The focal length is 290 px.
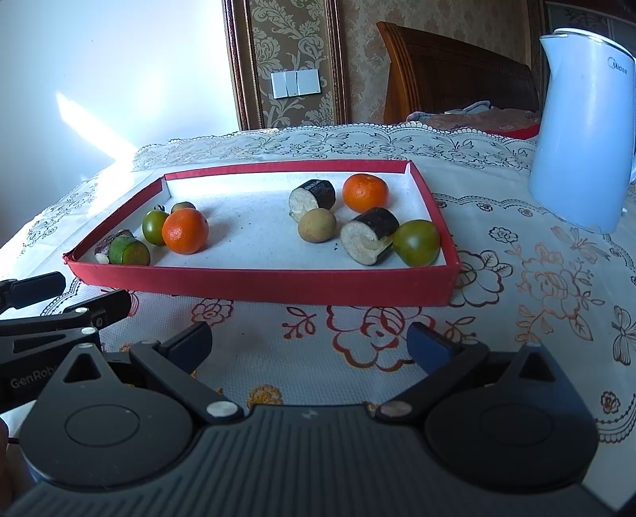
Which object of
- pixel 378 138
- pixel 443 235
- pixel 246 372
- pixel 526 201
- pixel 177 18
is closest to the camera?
pixel 246 372

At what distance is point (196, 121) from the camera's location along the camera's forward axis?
0.84 meters

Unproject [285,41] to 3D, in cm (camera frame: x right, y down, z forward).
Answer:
(-7.5, -68.5, 78.8)

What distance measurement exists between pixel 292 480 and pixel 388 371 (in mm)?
121

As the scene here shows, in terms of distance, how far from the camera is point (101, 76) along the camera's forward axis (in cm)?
62.0

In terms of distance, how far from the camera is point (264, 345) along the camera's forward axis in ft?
0.56

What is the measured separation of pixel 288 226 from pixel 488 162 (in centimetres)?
35.0

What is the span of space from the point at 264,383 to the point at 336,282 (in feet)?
0.23

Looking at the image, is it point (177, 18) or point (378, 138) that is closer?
point (378, 138)

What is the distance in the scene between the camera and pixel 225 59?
0.75 m

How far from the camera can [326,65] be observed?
901 mm

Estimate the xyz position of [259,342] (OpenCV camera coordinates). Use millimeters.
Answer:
(-29, 55, 172)

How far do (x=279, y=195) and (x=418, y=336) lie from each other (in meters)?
0.25

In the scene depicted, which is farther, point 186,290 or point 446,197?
point 446,197

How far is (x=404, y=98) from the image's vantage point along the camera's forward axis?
1.03 metres

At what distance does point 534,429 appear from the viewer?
0.04 m

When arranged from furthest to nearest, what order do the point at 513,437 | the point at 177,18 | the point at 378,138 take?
the point at 177,18 → the point at 378,138 → the point at 513,437

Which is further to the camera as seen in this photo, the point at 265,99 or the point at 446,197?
the point at 265,99

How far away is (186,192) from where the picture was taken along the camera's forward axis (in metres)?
0.36

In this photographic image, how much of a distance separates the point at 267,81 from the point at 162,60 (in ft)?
1.15

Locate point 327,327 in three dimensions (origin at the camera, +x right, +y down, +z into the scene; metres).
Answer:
(0.012, 0.046, 0.177)

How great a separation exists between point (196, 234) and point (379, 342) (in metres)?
0.17

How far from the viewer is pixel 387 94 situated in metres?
1.09
